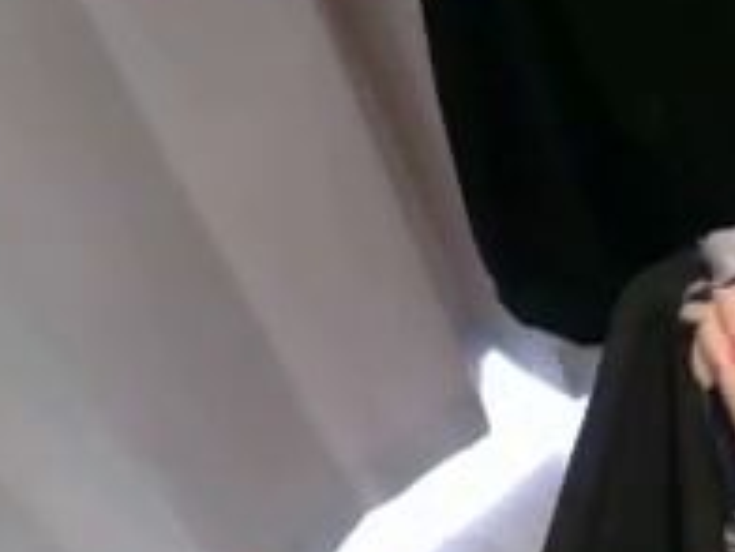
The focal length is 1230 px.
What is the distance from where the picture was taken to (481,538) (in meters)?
1.239

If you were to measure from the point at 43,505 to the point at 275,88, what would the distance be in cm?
43.6

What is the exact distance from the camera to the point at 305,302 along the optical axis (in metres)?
1.224

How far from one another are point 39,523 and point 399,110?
505mm

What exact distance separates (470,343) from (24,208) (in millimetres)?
519

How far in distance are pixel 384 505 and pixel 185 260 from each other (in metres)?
0.346

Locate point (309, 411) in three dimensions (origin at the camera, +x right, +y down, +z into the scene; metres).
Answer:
(-0.054, 0.138, 1.271)

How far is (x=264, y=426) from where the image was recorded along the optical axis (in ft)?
4.122

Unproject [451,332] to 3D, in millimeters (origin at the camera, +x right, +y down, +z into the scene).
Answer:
(95, 62, 1339)

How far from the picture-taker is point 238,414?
1.236m

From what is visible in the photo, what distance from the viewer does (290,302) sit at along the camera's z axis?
121.4 cm

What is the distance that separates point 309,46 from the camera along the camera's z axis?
1.100 m

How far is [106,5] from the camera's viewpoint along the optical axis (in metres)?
0.996

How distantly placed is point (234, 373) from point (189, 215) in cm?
17.7

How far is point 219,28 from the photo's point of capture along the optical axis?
1049 mm

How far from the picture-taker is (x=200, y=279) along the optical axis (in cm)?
115.3

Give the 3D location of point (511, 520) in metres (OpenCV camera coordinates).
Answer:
(0.150, 0.252, 1.242)

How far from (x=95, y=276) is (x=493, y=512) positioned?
1.508 feet
